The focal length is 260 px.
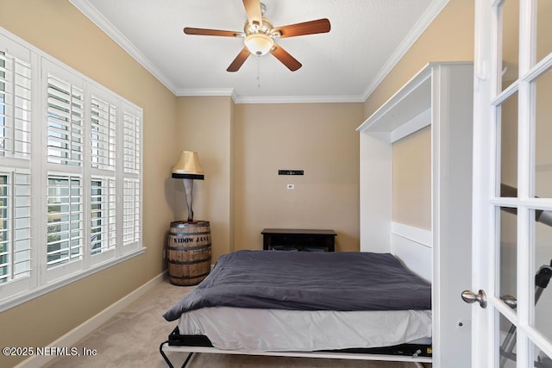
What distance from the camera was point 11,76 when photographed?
1562mm

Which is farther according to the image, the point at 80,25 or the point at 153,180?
the point at 153,180

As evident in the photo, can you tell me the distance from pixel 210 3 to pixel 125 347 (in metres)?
2.77

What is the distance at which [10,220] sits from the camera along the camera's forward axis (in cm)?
154

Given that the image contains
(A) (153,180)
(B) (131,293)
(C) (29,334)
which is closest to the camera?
(C) (29,334)

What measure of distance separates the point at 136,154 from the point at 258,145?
182 cm

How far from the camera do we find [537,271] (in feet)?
2.30

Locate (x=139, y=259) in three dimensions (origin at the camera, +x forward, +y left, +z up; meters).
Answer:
(2.93, 1.53, -0.85)

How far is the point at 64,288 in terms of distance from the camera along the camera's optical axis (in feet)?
6.39

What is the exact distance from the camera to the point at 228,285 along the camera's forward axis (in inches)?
75.1

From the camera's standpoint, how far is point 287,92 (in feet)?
12.8

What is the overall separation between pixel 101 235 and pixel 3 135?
44.1 inches

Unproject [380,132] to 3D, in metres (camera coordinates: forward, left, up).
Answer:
(3.08, -1.24, 0.61)

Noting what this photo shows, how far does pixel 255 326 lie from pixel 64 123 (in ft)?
6.55

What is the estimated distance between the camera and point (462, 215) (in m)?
1.42

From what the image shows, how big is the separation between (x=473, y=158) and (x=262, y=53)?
68.3 inches

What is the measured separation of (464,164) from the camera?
1418 mm

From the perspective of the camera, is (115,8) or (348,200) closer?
(115,8)

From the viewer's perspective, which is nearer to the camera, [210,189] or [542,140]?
[542,140]

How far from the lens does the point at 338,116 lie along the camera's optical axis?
4113 millimetres

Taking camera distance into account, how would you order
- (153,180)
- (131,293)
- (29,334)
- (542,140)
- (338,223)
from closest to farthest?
(542,140)
(29,334)
(131,293)
(153,180)
(338,223)

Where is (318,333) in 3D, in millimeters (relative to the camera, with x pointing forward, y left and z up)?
(1662, -272, -950)

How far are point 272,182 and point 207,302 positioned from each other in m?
2.61
